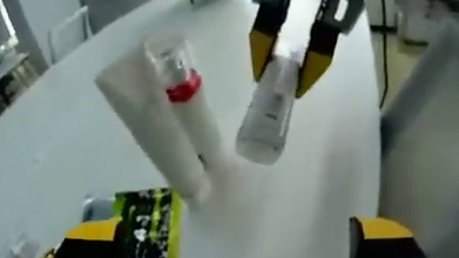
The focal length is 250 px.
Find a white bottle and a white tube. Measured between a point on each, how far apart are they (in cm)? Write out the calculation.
White bottle: at (261, 137), depth ≈ 14.5 cm
White tube: at (128, 83), depth ≈ 16.7 cm
Offset in the image plane ≈ 9.9 cm
Depth offset = 16.7 - 14.5 = 2.2 cm
Distance = sqrt(offset in the image plane^2 + depth offset^2) = sqrt(9.9^2 + 2.2^2) = 10.1 cm
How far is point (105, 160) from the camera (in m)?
0.357
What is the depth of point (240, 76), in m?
0.458
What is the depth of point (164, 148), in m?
0.202
